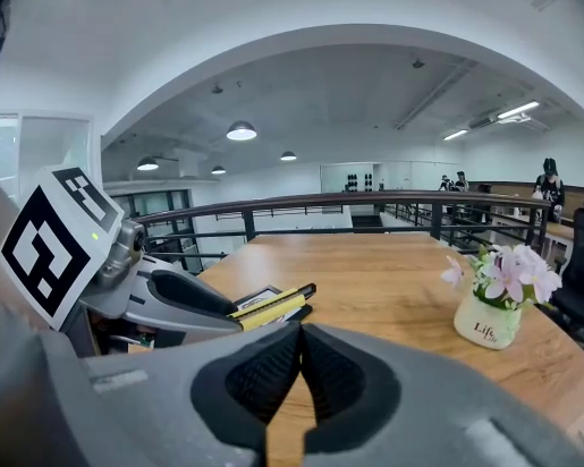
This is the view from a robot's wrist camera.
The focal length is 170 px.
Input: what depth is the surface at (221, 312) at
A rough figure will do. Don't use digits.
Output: sixteen centimetres
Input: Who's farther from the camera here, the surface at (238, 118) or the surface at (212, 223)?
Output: the surface at (212, 223)
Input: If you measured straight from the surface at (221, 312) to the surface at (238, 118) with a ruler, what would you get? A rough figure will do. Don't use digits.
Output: four hundred eighty-three centimetres
